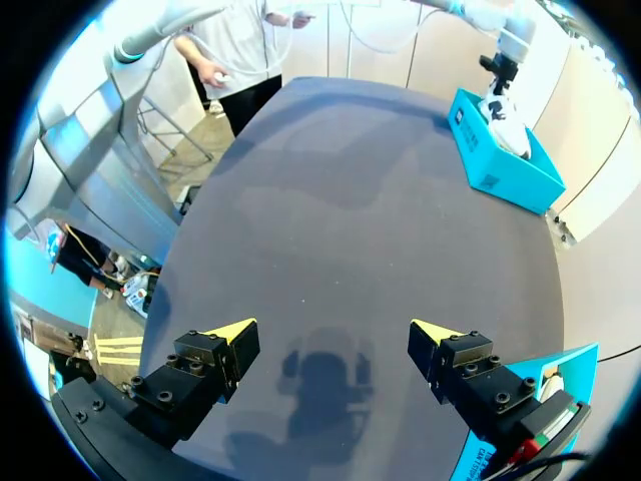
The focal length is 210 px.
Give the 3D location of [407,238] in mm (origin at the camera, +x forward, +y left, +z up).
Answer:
(365, -132, 14)

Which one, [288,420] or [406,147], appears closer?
[288,420]

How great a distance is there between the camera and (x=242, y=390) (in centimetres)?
24.9

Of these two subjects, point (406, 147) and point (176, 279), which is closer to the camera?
point (176, 279)

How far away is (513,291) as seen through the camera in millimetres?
316

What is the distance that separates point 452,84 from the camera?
4.105ft

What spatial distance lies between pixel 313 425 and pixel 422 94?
1095mm

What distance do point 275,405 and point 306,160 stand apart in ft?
1.58

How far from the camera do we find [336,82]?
68.4 cm

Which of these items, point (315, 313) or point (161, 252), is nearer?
point (315, 313)

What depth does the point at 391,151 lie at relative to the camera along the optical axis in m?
0.47

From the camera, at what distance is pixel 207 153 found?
1.52m

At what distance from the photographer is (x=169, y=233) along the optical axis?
0.60 meters

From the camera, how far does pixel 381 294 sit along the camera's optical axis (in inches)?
12.70

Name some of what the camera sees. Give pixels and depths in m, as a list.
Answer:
- box (501, 170): 0.349 m

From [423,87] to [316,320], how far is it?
2099 mm

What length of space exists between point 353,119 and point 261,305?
1.779ft

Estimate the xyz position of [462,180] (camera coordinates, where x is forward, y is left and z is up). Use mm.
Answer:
(439, -319, 164)
